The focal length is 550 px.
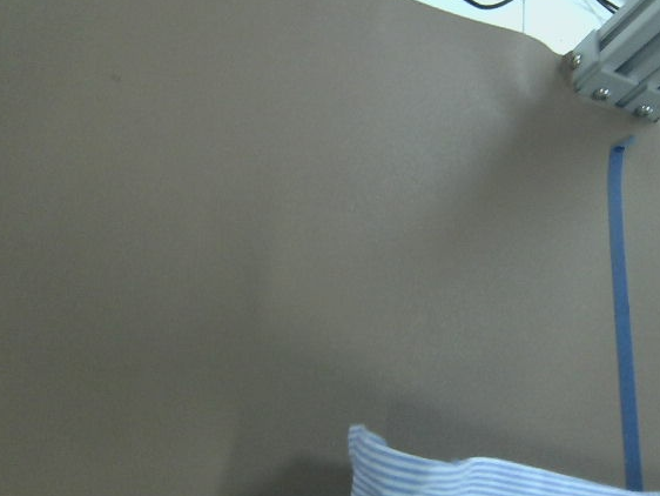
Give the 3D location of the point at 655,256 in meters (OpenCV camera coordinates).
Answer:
(0.188, 0.005, 0.309)

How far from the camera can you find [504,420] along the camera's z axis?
0.245m

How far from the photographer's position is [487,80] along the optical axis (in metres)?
0.322

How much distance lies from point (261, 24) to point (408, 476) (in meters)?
0.230

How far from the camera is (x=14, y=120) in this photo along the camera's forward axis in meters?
0.233

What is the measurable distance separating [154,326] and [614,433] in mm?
219

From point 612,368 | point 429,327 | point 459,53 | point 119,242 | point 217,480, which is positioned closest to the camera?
point 217,480

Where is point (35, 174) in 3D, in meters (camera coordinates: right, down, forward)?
(-0.120, -0.030, 0.227)

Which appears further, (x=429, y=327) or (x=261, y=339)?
(x=429, y=327)

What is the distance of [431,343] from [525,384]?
0.166 ft

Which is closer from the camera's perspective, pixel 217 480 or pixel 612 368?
pixel 217 480

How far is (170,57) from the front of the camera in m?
0.266

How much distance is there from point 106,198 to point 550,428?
8.77 inches

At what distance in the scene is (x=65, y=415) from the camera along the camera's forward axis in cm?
19.8

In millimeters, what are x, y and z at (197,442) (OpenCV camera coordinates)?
(-50, 73, 206)

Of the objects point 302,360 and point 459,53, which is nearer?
point 302,360

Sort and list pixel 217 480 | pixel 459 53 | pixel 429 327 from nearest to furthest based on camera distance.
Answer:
pixel 217 480 < pixel 429 327 < pixel 459 53

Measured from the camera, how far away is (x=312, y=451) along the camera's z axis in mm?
216

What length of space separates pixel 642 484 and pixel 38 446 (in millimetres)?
261

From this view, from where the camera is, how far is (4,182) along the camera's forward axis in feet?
0.728

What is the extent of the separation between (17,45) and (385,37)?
0.606 feet

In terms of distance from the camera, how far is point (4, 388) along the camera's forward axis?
196 mm

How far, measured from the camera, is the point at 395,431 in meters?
0.229
